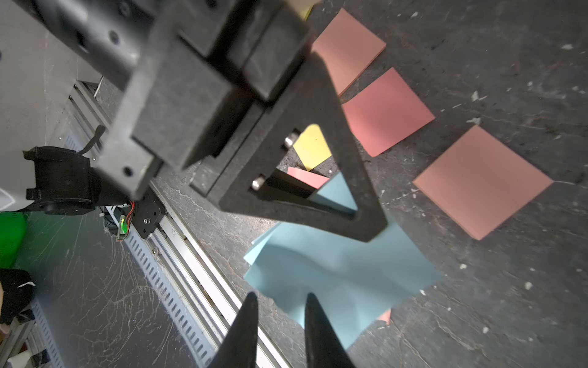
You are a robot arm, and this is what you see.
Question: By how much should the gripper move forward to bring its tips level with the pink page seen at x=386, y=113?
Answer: Roughly 8in ahead of the tips.

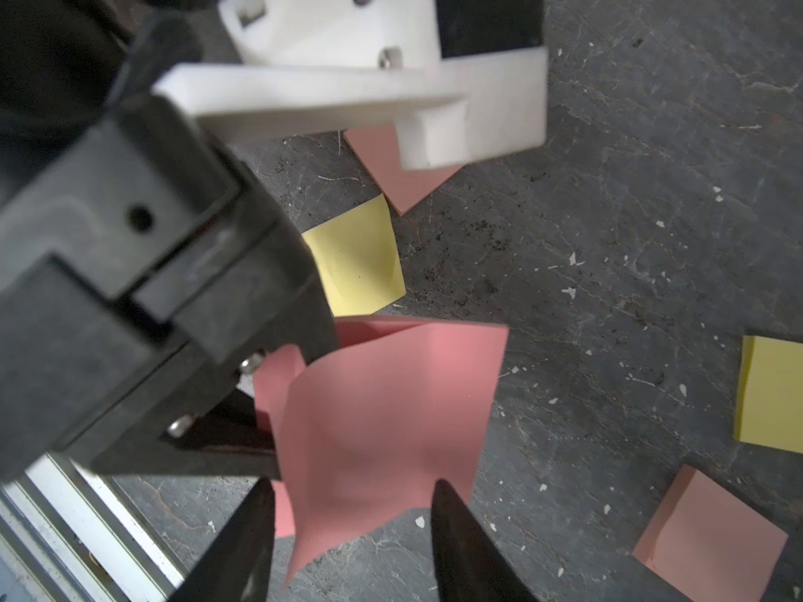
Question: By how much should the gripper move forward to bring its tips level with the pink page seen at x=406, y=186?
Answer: Roughly 8in ahead of the tips.

